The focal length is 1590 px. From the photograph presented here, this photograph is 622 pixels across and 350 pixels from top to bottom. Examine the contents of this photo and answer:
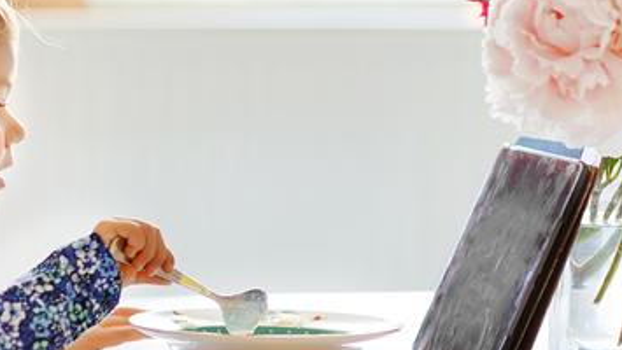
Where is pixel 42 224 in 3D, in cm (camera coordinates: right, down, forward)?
(-47, 9, 279)

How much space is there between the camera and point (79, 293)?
1.22 meters

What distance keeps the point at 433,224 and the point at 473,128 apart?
19 centimetres

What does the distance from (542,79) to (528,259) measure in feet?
0.48

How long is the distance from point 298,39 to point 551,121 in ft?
5.85

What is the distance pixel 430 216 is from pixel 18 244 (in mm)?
770

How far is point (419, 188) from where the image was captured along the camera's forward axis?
2984mm

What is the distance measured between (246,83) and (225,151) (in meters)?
0.13

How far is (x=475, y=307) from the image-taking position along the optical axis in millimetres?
1254

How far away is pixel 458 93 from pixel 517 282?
1.79 meters

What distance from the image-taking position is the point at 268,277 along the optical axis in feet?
9.67

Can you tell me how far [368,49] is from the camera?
9.61ft

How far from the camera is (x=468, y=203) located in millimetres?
3017

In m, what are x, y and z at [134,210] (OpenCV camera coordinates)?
(-0.32, 0.06, 2.85)

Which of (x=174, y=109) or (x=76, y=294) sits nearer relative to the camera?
(x=76, y=294)

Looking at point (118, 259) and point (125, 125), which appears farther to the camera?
point (125, 125)

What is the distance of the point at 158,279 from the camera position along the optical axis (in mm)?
1322

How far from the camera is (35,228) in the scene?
279cm

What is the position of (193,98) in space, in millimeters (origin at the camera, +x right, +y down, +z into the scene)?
(-211, -137, 2852)

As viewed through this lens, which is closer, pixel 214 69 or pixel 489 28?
pixel 489 28

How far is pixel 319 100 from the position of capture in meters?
2.91
